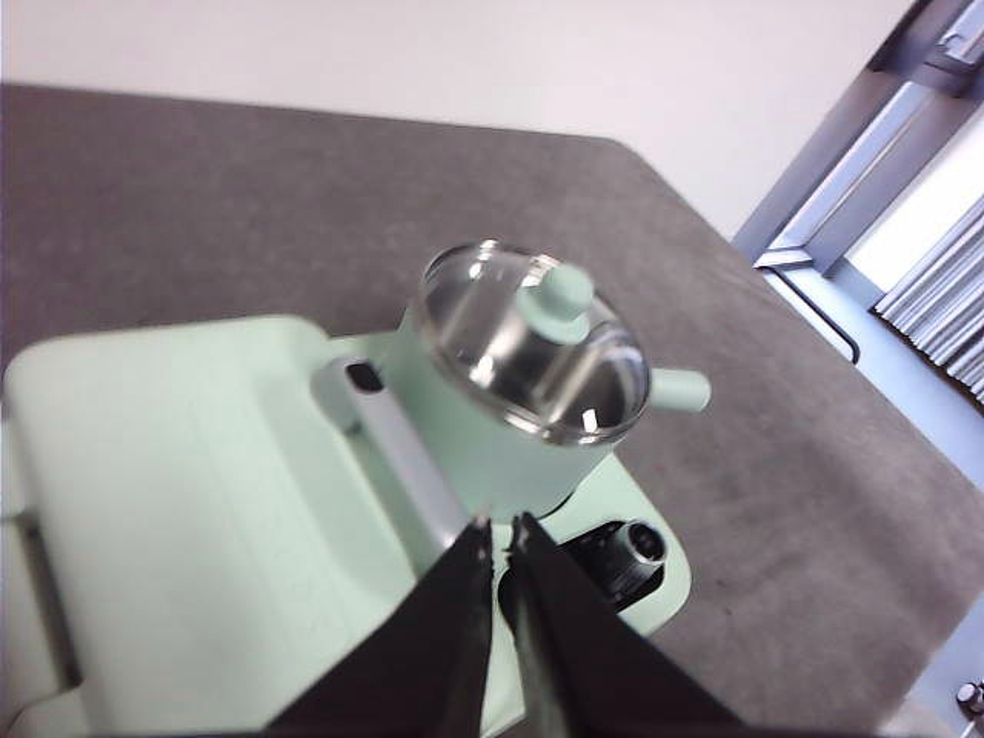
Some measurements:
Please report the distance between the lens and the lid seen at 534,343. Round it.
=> Roughly 16 inches
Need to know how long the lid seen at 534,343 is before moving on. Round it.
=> Roughly 6 inches
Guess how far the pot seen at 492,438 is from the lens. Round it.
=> Roughly 15 inches
